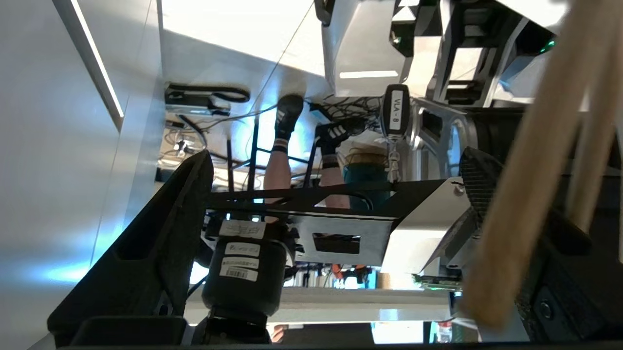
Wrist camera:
Need depth of point x=80, y=143 from the camera. (in cm) A rough figure will do. Don't use digits.
Forty-one centimetres

Quick one: depth of point x=277, y=271, in cm? A rough figure will do. Don't use digits.
Thirty-four centimetres

How far is point x=346, y=129 from where the picture was taken, in cm? A rough figure will do. Don't use digits.
One hundred forty-eight centimetres

How much is the distance from point x=491, y=126 to point x=344, y=40, in cm? A rough figure will do. Don't use digits.
Thirty-three centimetres

Find the depth of point x=491, y=126. (in cm) A rough figure will do. Don't use digits.
Thirty-seven centimetres

Assess if point x=344, y=40 is at a larger distance from the camera than point x=267, y=59.
No

Find the distance between point x=453, y=45 and the camera. (in cm) A rough figure will do. Don't use digits.
Fifty-seven centimetres

How far from point x=453, y=45 is point x=277, y=271, in cm? A rough figure will do. Don't use digits.
Fifty-one centimetres

